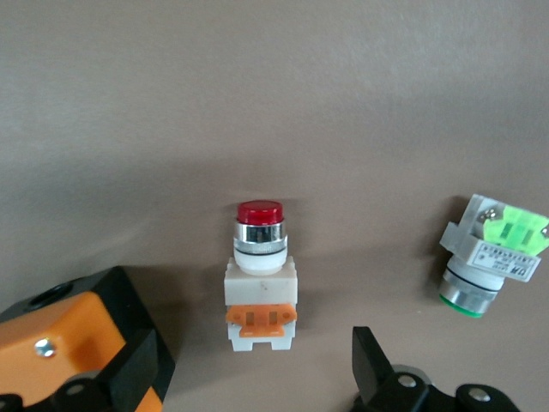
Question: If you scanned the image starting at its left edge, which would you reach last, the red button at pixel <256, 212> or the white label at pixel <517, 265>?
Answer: the white label

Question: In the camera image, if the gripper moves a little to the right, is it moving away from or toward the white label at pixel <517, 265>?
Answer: toward

